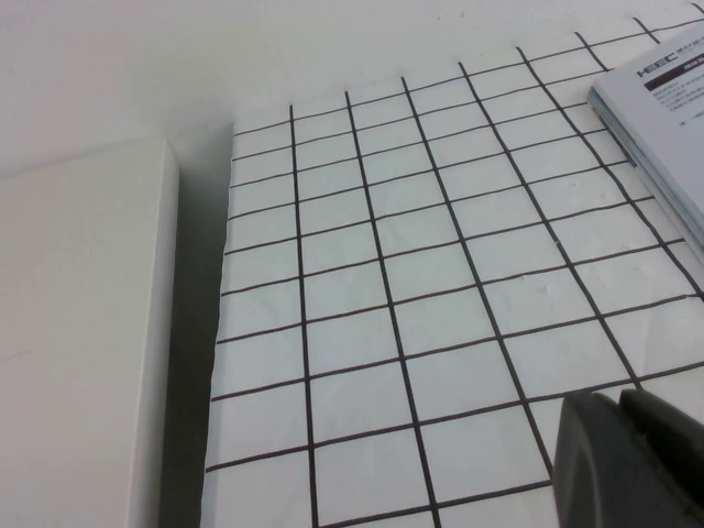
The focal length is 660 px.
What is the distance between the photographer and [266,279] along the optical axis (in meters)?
0.404

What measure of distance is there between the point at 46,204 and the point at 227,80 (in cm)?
17.7

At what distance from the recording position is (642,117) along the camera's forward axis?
0.447 m

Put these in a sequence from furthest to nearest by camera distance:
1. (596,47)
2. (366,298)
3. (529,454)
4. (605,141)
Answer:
(596,47)
(605,141)
(366,298)
(529,454)

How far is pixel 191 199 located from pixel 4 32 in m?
0.197

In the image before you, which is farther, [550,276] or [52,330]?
[52,330]

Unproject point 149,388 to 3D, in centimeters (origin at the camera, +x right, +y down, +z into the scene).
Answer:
(-11.3, 6.8, 36.7)

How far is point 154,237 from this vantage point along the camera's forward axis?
0.471 metres

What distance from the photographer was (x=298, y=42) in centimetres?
53.6

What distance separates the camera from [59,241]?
1.612ft

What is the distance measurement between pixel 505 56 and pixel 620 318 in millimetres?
304

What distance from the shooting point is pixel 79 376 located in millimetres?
378

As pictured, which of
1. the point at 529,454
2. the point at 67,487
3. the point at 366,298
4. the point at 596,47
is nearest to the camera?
the point at 529,454

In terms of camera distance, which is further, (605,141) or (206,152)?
(206,152)

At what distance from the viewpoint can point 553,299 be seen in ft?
1.122

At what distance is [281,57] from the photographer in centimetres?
54.2

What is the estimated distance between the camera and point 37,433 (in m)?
0.352

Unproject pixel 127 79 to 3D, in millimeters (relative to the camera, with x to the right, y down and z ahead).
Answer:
(-183, -151, 536)

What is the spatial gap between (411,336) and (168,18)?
1.077 ft

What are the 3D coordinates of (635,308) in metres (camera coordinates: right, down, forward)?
(0.138, 0.021, 0.326)

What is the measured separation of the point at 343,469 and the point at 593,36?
1.390 ft

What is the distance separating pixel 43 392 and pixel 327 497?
0.620 feet
